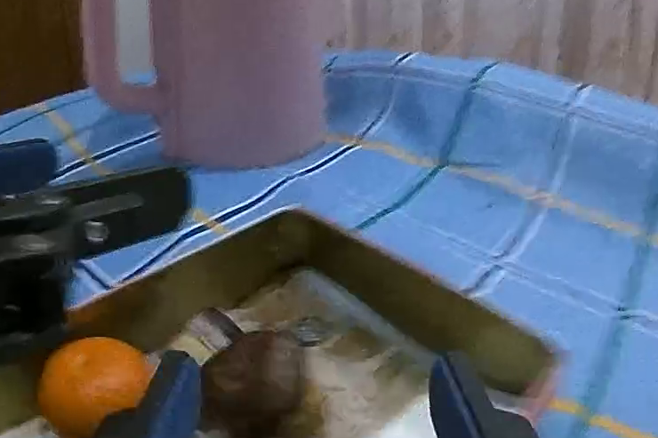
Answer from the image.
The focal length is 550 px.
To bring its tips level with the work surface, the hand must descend 7.8 cm.
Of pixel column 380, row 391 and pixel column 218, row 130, pixel column 380, row 391 is lower.
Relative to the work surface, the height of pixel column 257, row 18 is 10.7 cm.
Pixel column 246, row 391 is 4.2 cm above the work surface.
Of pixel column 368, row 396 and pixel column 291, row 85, pixel column 368, row 396 is lower.
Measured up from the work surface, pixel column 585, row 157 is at 2.8 cm.
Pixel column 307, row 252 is 2.1 cm above the work surface.
